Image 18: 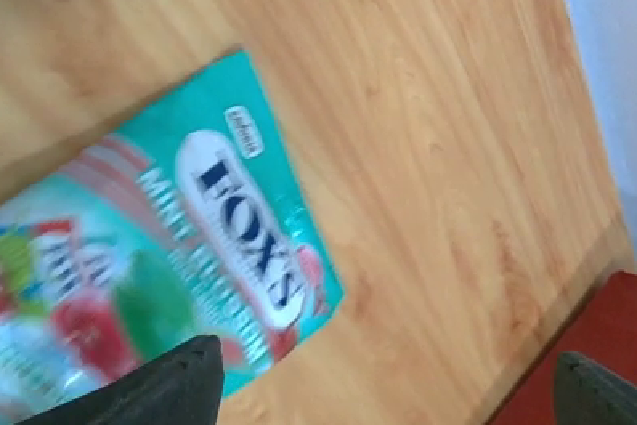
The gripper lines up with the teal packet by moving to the left.
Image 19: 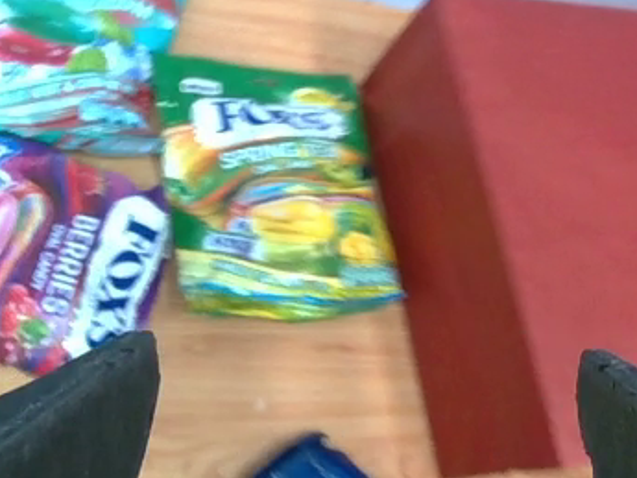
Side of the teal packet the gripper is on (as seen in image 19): right
